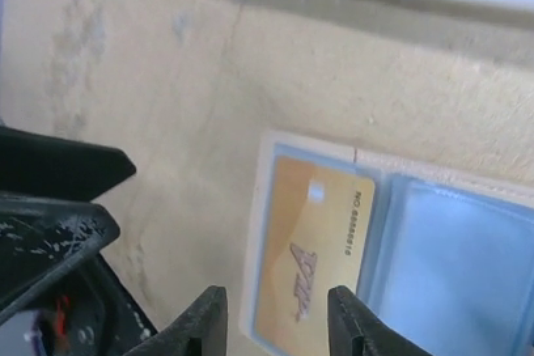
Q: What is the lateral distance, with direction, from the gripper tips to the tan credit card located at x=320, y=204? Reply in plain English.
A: 1.7 centimetres right, roughly.
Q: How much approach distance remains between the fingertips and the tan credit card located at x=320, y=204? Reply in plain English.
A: 6.4 centimetres in the pointing direction.
